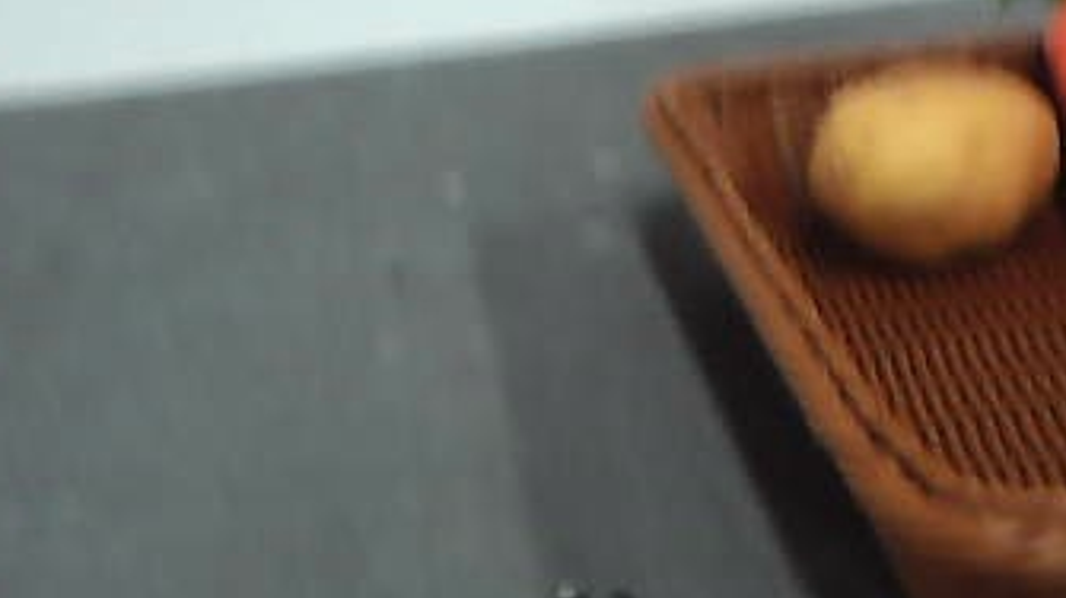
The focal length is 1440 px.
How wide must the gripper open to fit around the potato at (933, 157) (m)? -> I'd put it at 0.077 meters.
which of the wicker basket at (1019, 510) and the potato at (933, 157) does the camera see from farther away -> The potato is the more distant one.
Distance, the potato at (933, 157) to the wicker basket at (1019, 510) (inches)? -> Straight line: 7.5 inches.
